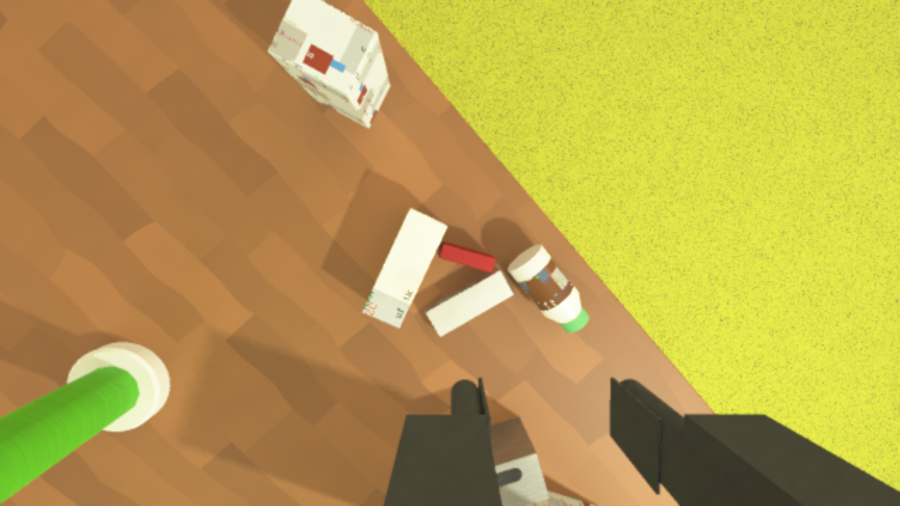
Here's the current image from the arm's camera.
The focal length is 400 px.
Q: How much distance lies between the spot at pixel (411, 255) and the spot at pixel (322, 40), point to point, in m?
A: 0.192 meters.
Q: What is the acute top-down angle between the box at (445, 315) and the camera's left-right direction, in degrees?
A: 30°.
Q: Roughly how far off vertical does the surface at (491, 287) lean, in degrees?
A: 89°.
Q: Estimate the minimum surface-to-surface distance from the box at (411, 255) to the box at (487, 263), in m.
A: 0.005 meters.
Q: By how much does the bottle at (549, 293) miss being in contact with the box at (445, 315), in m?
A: 0.007 meters.
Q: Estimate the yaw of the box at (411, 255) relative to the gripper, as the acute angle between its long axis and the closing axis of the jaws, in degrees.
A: 64°.
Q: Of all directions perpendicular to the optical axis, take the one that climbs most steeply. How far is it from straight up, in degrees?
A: 82°.
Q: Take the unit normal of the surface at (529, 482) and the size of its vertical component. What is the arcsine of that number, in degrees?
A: 89°.
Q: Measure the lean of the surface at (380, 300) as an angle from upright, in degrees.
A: 90°.
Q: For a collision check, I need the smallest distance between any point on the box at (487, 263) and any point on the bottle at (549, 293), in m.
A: 0.019 meters.
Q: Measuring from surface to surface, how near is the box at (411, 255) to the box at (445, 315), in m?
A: 0.021 meters.
